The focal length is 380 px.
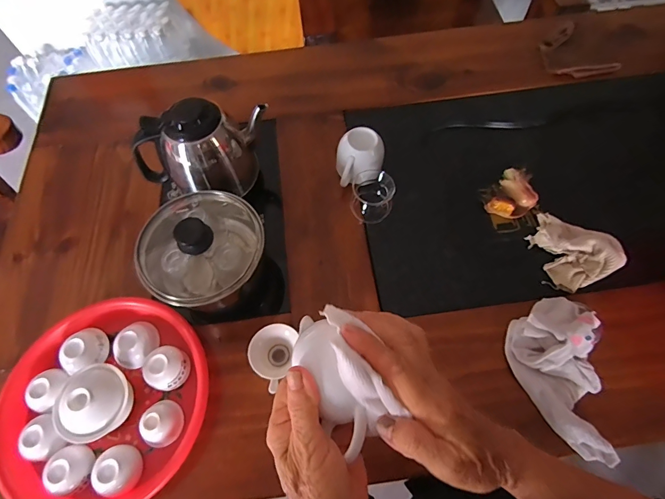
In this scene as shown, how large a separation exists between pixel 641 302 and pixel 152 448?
66.6 centimetres

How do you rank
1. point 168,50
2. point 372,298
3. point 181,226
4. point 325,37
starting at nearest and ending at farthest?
point 181,226 < point 372,298 < point 325,37 < point 168,50

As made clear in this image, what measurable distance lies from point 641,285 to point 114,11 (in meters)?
1.86

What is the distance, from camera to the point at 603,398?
1.531 ft

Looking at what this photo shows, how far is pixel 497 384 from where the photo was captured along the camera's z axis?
1.600 ft

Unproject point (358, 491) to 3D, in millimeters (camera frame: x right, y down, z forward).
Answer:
(18, 169, 268)

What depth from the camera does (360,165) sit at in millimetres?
596

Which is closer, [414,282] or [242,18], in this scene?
[414,282]

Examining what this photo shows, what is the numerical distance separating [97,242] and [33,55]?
158.2 centimetres

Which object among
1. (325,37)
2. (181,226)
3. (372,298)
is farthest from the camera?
(325,37)

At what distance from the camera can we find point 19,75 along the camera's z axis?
160.7cm

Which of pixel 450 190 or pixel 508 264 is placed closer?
pixel 508 264

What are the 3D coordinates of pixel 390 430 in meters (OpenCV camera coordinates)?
(0.038, 0.120, 0.257)

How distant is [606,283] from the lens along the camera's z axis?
0.53 m

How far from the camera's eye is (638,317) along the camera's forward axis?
1.695 feet

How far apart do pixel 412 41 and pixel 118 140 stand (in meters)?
0.58

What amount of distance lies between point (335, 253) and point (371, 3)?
3.629ft

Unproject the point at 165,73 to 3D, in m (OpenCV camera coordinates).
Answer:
(-0.327, -0.345, 0.756)

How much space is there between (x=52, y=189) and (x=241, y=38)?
1212 mm

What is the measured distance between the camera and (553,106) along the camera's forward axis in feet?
2.24

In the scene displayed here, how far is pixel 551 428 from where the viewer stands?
46.1 centimetres

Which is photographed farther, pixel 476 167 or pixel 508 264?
pixel 476 167

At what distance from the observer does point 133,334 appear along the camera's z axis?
1.666ft
